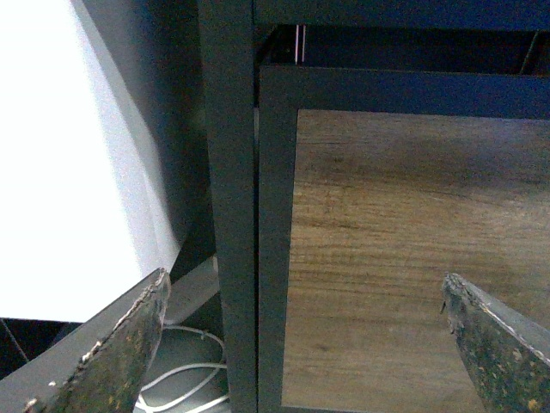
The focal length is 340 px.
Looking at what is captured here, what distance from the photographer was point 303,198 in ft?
0.912

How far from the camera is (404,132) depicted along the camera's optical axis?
244 millimetres

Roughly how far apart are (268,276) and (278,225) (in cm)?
6.1

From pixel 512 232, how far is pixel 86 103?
0.342m

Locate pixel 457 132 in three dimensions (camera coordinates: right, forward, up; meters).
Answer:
(0.130, 0.242, 0.055)

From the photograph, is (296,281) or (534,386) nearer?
(534,386)

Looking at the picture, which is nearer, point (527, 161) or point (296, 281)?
point (527, 161)

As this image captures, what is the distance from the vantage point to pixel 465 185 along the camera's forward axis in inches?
10.45

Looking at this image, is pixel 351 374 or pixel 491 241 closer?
pixel 491 241

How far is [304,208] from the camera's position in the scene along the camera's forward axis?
0.283 meters

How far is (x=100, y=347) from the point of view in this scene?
6.8cm

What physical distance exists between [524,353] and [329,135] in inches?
7.73

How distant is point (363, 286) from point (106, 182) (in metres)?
0.244

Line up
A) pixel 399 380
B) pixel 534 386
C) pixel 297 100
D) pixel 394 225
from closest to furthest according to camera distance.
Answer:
pixel 534 386
pixel 297 100
pixel 394 225
pixel 399 380

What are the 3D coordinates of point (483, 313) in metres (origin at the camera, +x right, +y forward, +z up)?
(0.050, 0.081, -0.025)

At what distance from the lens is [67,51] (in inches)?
8.17

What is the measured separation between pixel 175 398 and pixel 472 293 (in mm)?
640

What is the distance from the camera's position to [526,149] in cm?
24.7

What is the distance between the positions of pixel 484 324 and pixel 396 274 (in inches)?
9.82

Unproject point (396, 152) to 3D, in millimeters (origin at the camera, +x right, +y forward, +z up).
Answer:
(90, 253, 42)

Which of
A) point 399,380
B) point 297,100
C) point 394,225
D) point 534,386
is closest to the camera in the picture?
point 534,386

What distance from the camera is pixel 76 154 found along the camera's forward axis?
0.240 meters

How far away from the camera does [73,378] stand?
6.1 centimetres
